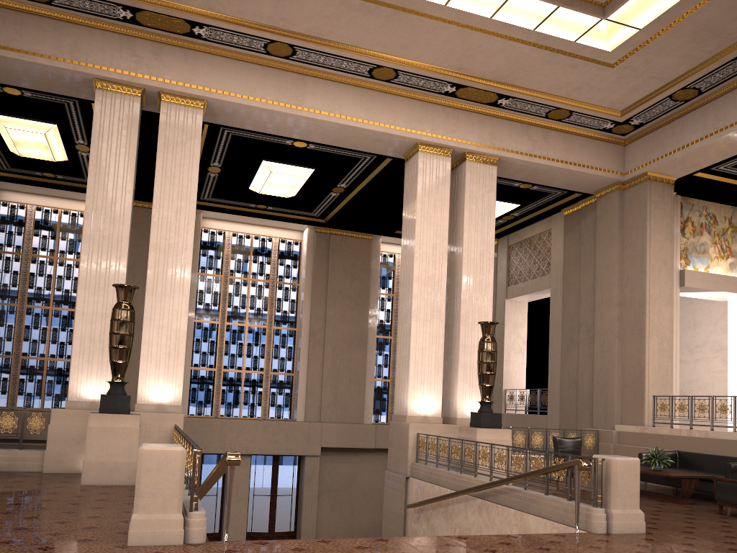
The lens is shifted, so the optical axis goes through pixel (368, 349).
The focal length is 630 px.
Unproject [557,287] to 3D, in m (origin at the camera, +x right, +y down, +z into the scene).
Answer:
(4.74, -1.55, 15.92)

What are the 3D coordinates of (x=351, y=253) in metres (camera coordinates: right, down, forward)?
(-0.50, -2.83, 18.81)

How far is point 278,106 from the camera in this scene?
36.9 ft

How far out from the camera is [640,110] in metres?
12.4

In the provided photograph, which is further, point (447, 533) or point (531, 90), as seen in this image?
point (531, 90)

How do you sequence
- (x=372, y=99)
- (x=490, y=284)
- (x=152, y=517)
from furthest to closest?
1. (x=490, y=284)
2. (x=372, y=99)
3. (x=152, y=517)

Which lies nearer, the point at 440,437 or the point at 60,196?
the point at 440,437

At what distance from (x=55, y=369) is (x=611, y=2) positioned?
14912mm

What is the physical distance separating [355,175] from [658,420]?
8416mm

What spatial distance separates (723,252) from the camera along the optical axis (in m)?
14.8

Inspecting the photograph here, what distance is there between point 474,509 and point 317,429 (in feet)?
30.0

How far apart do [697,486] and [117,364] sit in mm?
8985

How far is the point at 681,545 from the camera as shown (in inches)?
250

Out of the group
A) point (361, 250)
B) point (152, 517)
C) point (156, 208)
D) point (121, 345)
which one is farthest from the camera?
point (361, 250)

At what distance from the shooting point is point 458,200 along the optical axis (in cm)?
1281

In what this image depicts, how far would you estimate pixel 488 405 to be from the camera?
35.8 feet

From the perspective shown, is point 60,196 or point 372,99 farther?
point 60,196

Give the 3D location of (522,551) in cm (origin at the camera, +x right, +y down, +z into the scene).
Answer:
(139, 182, 571)

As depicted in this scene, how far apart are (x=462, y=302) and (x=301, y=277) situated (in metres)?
7.49

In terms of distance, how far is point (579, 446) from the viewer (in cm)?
1189

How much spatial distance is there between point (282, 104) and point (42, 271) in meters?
9.14

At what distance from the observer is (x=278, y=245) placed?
18754 millimetres

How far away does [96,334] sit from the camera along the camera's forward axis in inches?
399
